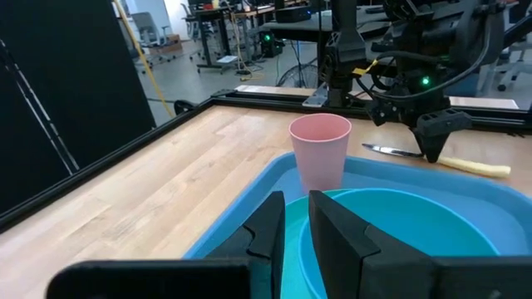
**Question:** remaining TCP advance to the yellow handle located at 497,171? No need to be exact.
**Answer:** Approximately 26 cm.

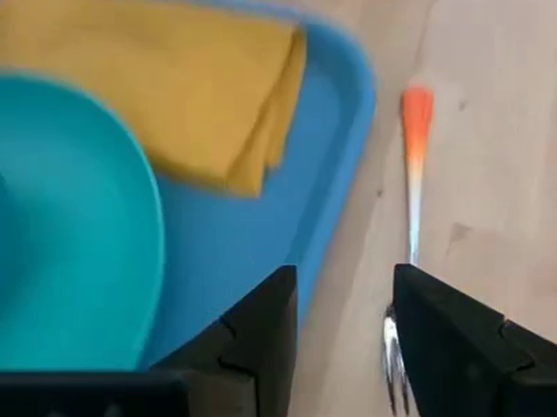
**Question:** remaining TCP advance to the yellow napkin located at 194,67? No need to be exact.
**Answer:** Approximately 21 cm.

